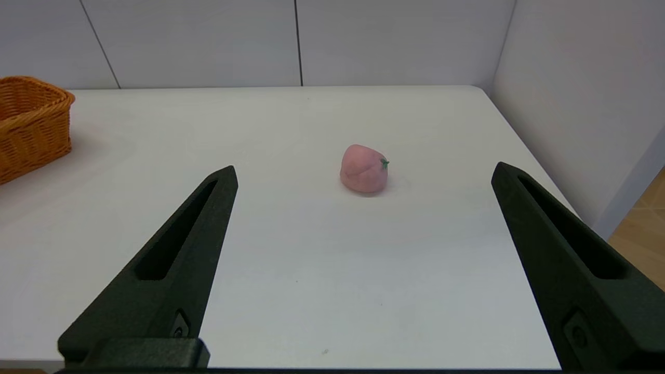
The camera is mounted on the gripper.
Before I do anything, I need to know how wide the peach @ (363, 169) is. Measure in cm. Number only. 5.4
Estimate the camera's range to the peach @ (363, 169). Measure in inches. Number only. 14.8
